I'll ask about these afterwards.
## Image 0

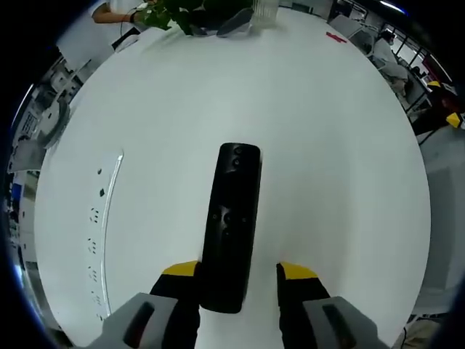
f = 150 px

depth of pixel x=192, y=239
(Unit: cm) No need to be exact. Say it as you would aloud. thirteen centimetres
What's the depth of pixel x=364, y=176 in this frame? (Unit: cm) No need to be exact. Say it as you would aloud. fifteen centimetres
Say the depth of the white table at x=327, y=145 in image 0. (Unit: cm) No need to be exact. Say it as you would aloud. sixteen centimetres
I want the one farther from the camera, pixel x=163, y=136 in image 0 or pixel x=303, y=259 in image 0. pixel x=163, y=136 in image 0
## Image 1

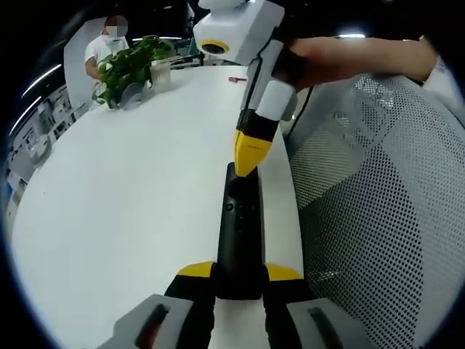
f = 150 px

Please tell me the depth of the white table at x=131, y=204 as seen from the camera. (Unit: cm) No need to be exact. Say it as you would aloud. sixteen centimetres
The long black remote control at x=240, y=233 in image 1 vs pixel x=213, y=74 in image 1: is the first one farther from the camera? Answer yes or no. no
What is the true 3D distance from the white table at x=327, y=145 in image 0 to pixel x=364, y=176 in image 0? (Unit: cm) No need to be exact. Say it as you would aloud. six centimetres
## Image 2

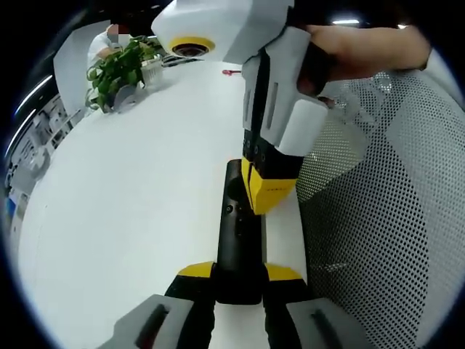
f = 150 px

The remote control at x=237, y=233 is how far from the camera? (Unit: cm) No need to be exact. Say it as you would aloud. thirteen centimetres
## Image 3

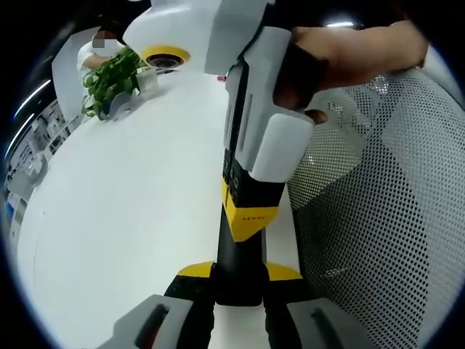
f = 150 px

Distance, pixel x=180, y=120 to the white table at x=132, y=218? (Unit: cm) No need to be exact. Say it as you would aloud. twenty-four centimetres
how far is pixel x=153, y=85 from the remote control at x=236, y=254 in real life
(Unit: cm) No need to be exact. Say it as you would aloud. sixty-five centimetres
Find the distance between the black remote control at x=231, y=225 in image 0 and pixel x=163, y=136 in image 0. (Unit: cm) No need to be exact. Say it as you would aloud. thirteen centimetres
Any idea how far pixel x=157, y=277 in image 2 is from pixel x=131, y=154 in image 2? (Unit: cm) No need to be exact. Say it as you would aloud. twenty-one centimetres
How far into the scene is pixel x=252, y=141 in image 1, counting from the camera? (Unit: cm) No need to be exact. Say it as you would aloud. thirteen centimetres
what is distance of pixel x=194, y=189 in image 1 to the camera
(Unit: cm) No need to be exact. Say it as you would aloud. eighteen centimetres
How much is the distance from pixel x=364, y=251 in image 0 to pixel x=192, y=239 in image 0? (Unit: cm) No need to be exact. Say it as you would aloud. nineteen centimetres
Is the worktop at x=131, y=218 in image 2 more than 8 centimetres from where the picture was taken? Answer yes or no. yes
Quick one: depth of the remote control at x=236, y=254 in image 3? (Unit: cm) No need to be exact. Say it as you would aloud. eleven centimetres
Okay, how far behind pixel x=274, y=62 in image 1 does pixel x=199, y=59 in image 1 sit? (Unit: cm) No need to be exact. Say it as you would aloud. one hundred seventeen centimetres
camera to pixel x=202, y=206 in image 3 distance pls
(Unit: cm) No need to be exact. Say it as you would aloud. sixteen centimetres
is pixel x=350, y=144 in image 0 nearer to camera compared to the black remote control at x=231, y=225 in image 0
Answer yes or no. no
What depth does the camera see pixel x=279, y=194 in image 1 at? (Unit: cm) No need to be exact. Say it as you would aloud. eighteen centimetres
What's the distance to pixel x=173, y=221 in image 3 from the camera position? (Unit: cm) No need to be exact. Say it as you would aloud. fifteen centimetres
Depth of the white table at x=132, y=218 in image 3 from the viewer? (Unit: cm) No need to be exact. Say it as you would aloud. fifteen centimetres
